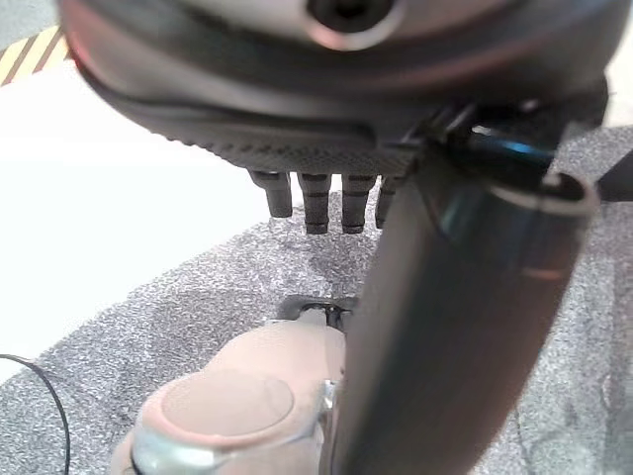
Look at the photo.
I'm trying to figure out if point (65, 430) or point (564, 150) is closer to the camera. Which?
point (65, 430)

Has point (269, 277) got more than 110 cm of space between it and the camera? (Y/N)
N

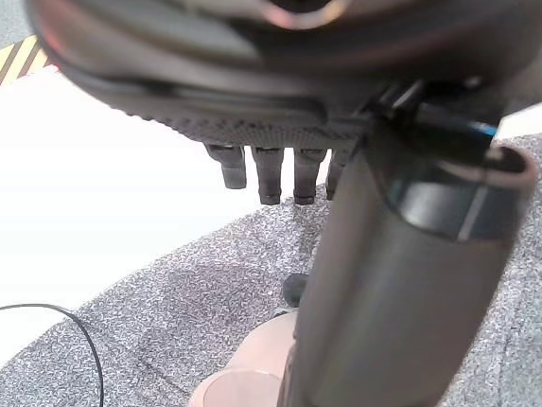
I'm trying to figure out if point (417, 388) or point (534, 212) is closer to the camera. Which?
point (417, 388)

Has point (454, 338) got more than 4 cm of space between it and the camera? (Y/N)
Y

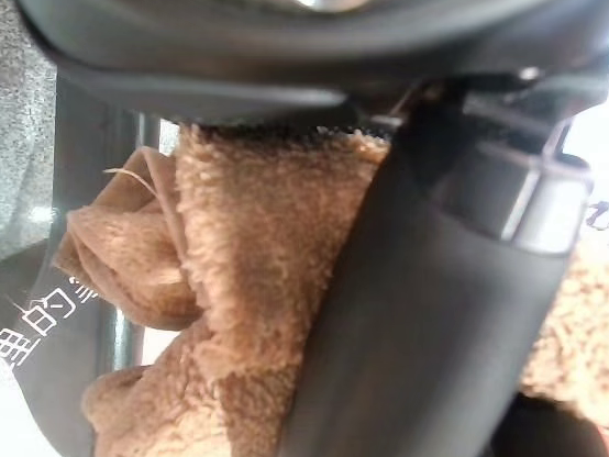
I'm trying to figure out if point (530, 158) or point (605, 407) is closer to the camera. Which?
point (530, 158)

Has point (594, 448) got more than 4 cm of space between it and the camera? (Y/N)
Y

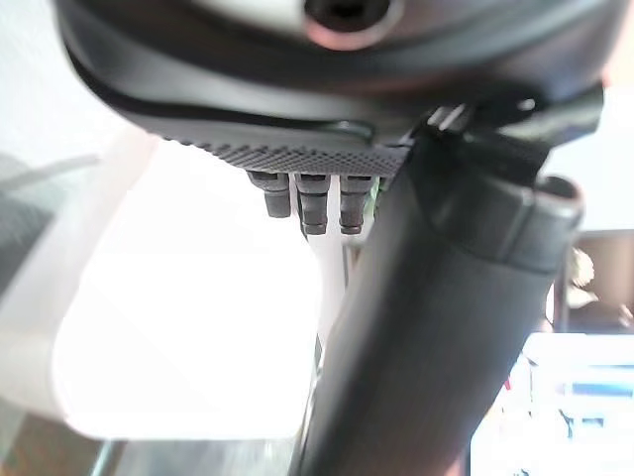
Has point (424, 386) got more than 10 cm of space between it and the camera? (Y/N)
N

